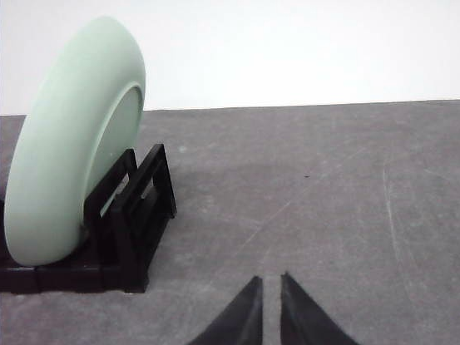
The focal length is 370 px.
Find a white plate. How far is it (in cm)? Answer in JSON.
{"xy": [81, 124], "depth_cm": 22.7}
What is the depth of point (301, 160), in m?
0.50
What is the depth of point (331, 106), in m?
0.70
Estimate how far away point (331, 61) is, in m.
0.67
